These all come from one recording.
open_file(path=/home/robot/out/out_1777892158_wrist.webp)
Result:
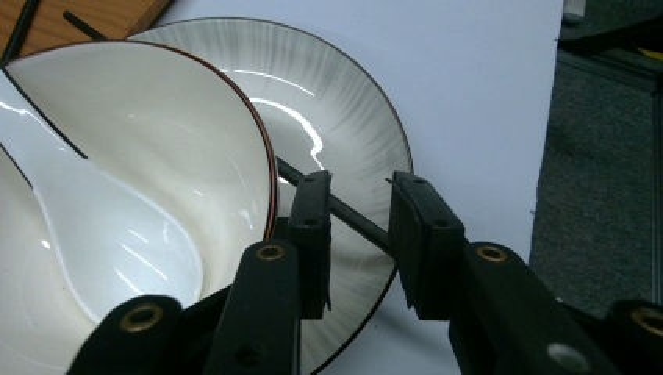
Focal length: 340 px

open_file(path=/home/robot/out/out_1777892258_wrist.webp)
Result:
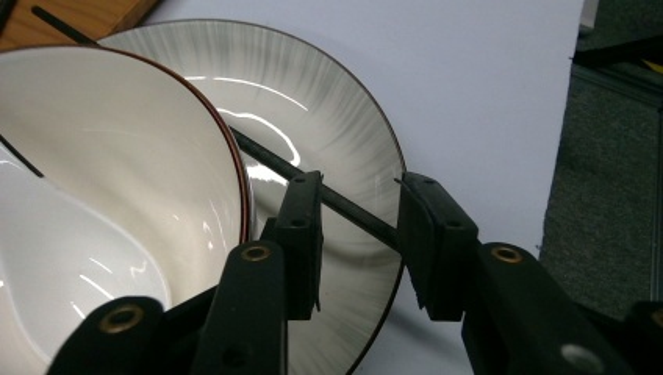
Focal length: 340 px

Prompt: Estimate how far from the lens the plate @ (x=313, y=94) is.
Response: 0.159 metres

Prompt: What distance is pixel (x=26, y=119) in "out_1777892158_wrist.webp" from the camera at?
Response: 0.107 metres

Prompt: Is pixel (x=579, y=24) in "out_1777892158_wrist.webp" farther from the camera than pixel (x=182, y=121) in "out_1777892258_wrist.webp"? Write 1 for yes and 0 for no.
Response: 1

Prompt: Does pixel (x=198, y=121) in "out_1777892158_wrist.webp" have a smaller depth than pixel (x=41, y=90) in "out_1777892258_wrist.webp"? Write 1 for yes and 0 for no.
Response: 0

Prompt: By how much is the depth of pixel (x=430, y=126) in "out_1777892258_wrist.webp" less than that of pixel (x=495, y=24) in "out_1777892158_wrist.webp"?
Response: 0.039 metres

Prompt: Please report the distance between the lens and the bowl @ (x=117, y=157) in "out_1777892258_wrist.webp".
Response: 0.130 metres

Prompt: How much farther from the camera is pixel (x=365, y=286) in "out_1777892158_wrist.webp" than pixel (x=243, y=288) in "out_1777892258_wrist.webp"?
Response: 0.070 metres

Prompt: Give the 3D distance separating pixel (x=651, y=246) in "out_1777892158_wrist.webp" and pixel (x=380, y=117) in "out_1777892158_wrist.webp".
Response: 0.972 metres

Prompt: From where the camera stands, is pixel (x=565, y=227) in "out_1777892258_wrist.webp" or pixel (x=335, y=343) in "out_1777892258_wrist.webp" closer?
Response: pixel (x=335, y=343) in "out_1777892258_wrist.webp"

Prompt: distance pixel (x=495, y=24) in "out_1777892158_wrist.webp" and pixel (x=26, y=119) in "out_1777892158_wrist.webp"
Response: 0.244 metres

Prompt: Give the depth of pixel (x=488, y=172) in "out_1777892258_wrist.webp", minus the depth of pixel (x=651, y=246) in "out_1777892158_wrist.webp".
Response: -0.616 metres

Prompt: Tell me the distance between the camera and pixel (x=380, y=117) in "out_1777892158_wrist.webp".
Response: 0.154 metres

